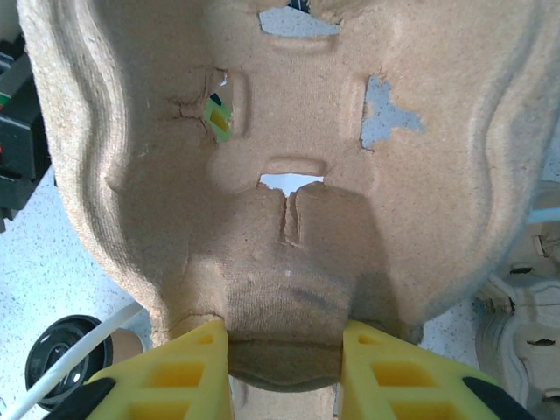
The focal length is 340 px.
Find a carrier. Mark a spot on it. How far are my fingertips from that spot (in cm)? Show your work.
Where the fingertips would meet: at (286, 340), depth: about 9.3 cm
Carrier: at (289, 131), depth: about 11.0 cm
Ahead = object depth - fingertip depth = 11.0 - 9.3 = 1.7 cm
Right of the fingertips: about 0.1 cm
Down from the fingertips: about -6.1 cm
Total distance = sqrt(ahead^2 + right^2 + down^2) = sqrt(1.7^2 + 0.1^2 + (-6.1)^2) = 6.3 cm
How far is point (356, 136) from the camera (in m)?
0.11
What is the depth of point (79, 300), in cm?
45.5
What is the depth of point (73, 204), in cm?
7.1
